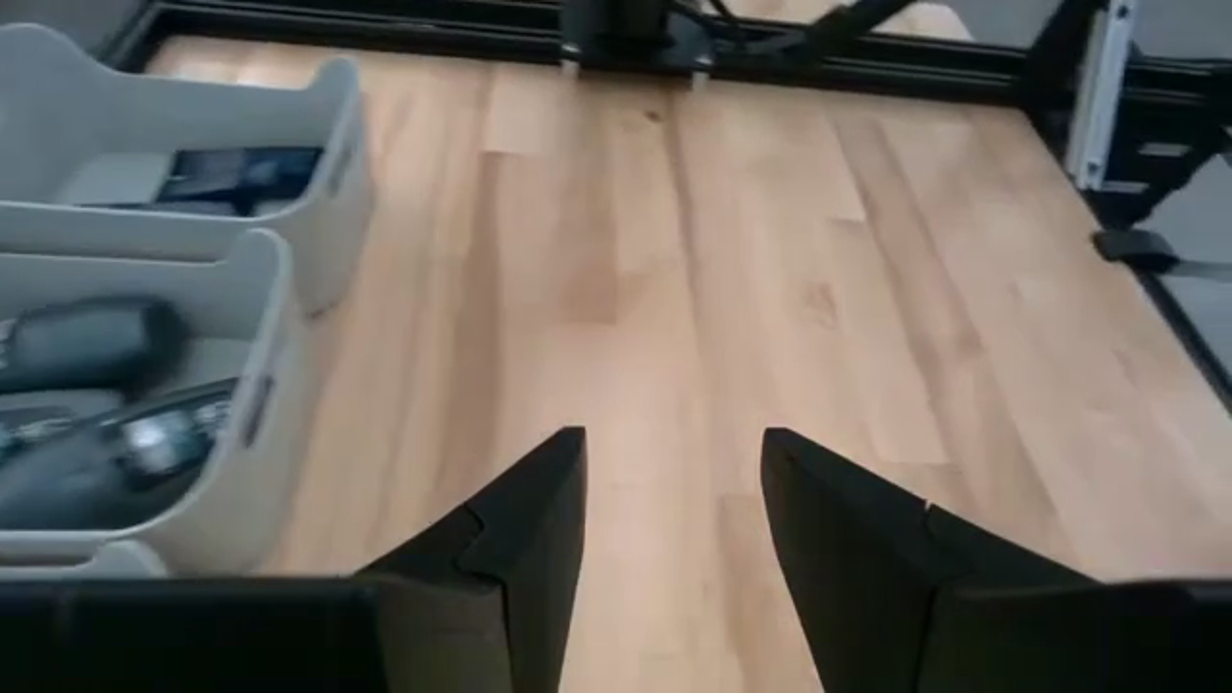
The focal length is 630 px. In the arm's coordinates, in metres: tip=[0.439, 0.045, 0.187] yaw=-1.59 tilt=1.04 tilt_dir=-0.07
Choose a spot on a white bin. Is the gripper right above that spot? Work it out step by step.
White bin: pixel (97, 122)
Where the gripper would land: below the image
Offset right in the image: about -0.318 m
Offset up in the image: about 0.289 m
Image right, in the arm's axes = (cos(yaw), sin(yaw)) = (cos(-1.59), sin(-1.59)) = (-0.019, -1.000)
Image up, in the arm's axes = (-sin(yaw), cos(yaw)) = (1.000, -0.019)
Move = offset right * image right + offset up * image up = -0.318 * (-0.019, -1.000) + 0.289 * (1.000, -0.019) = (0.295, 0.313) m
New position = tip + move = (0.439, 0.045) + (0.295, 0.313) = (0.734, 0.358) m
Length of the move = sqrt(0.295^2 + 0.313^2) = 0.430 m
Lined up (within 0.02 m)? 0.430 >= 0.02, so no
